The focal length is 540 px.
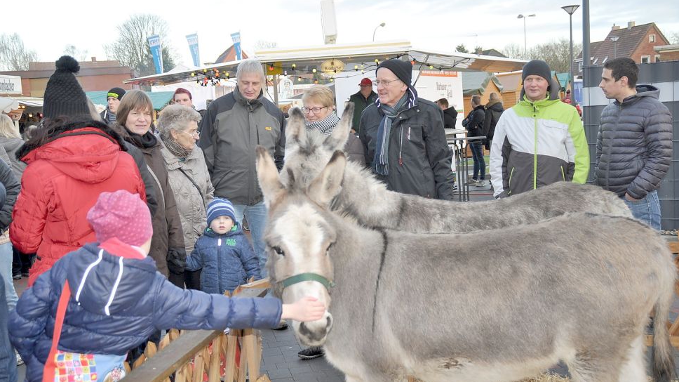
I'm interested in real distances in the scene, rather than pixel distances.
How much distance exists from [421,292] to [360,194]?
1.37 metres

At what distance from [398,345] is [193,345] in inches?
42.8

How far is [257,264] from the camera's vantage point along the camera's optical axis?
5004 mm

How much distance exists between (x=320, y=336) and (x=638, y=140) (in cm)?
431

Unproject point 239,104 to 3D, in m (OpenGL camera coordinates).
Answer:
(-1.02, 0.88, -5.49)

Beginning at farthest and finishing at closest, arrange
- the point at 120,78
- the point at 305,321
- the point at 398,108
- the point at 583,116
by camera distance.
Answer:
the point at 120,78 > the point at 583,116 > the point at 398,108 > the point at 305,321

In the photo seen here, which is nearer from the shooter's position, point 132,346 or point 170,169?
point 132,346

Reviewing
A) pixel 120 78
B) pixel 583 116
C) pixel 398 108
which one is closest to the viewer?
pixel 398 108

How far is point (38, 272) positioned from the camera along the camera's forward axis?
3.17 meters

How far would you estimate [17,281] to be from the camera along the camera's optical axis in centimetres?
851

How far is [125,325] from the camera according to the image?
2428 mm

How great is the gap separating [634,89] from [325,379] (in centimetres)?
413

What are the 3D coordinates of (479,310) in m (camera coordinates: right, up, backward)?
(0.71, -0.61, -2.74)

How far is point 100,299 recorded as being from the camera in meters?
2.29

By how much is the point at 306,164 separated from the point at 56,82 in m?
1.73

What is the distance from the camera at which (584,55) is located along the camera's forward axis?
11.7 meters

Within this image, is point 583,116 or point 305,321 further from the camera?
point 583,116

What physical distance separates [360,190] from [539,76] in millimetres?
2239

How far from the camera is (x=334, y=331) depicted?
2.83m

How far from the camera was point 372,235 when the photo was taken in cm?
309

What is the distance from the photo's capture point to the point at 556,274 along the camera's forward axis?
2.73 m

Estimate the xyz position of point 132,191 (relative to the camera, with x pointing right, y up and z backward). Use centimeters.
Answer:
(-130, 0, -338)

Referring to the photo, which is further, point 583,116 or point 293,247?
point 583,116
